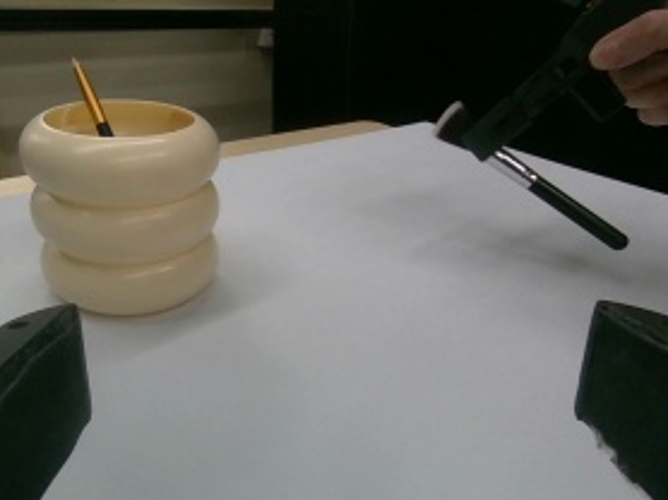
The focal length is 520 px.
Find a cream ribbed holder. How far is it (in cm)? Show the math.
Position in the image: (123, 198)
Opposite edges: (32, 206), (217, 206)
Span in pixels = 217 - 32 = 185 px
Real span ≈ 9.5 cm
Distance = focal length · real span / span in pixels = 520 · 9.5 / 185 = 26.7 cm
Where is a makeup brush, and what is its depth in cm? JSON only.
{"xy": [452, 126], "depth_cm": 36.7}
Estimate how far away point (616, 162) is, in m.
1.009
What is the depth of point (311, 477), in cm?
21.0
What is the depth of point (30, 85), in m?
1.397
